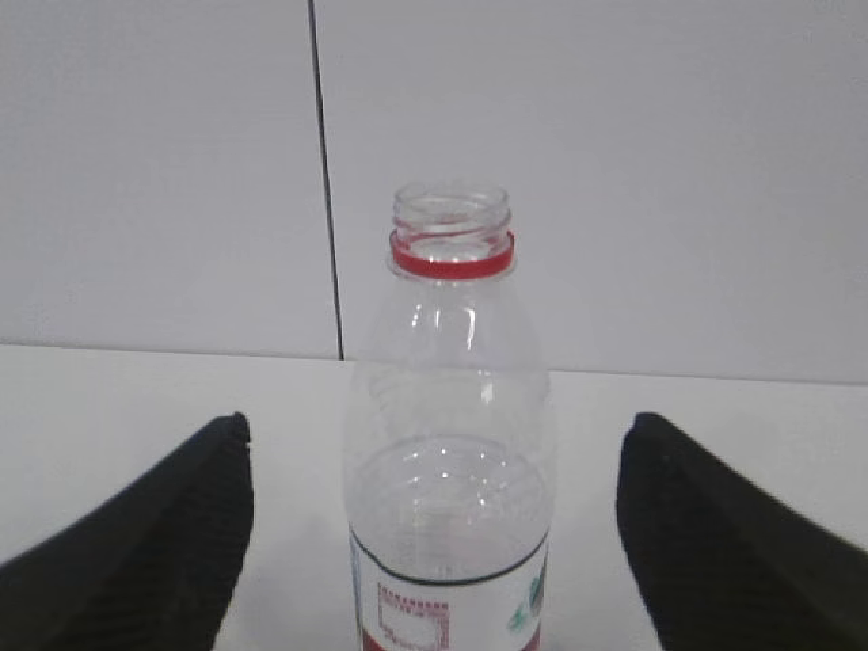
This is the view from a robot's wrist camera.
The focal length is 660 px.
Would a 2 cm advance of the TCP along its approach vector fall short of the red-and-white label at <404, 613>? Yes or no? yes
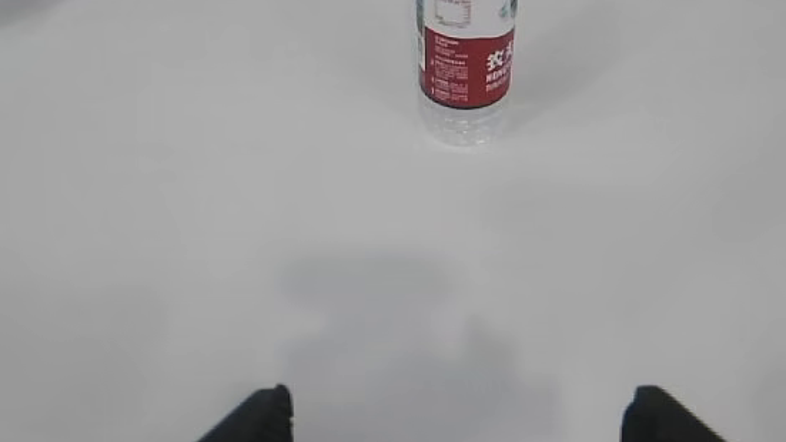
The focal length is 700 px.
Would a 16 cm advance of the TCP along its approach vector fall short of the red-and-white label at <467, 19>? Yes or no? yes
